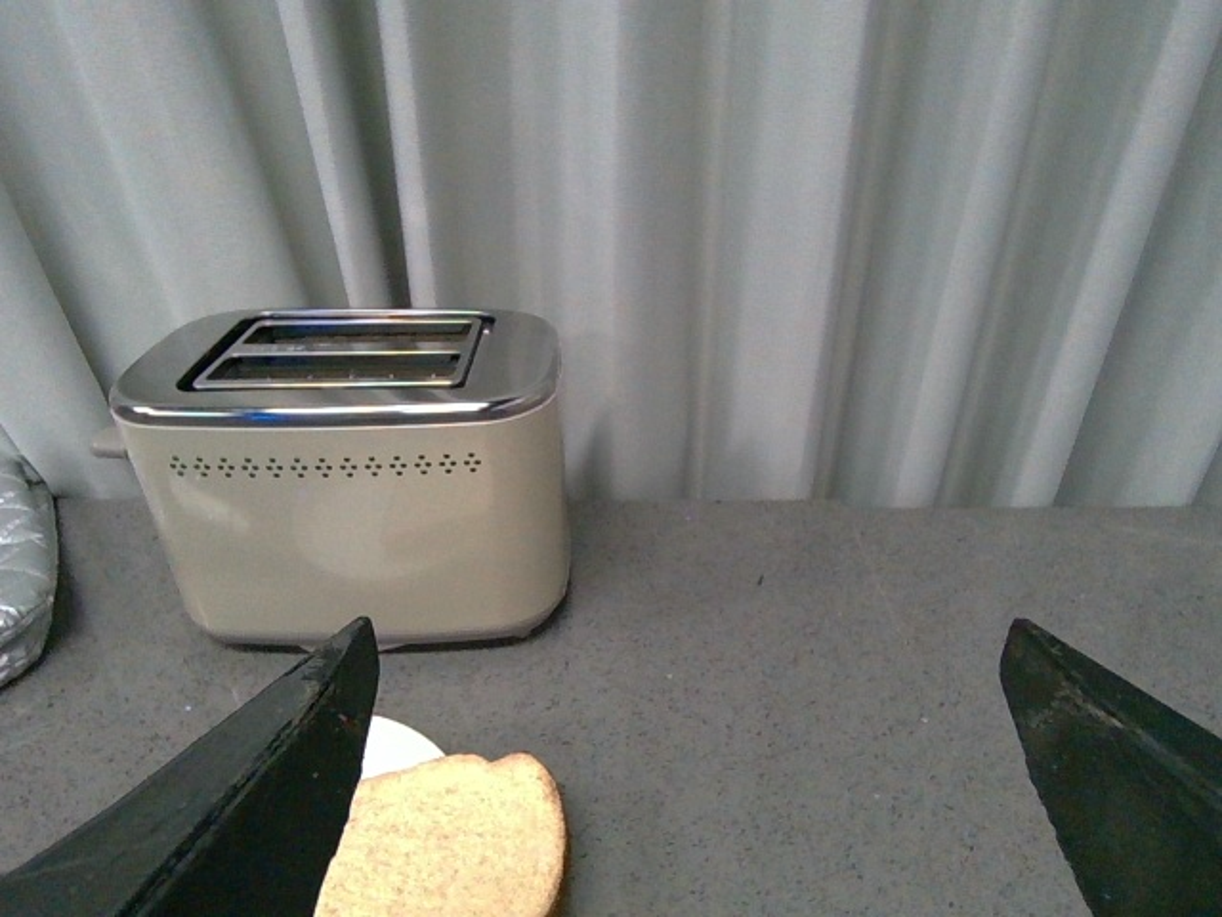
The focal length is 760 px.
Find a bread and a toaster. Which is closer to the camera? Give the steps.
Bread: at (461, 831), depth ≈ 35.6 cm
Toaster: at (340, 467), depth ≈ 41.3 cm
Depths: 35.6 < 41.3
Answer: bread
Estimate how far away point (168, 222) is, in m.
0.532
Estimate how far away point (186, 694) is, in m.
0.471
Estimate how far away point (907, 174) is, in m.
0.562
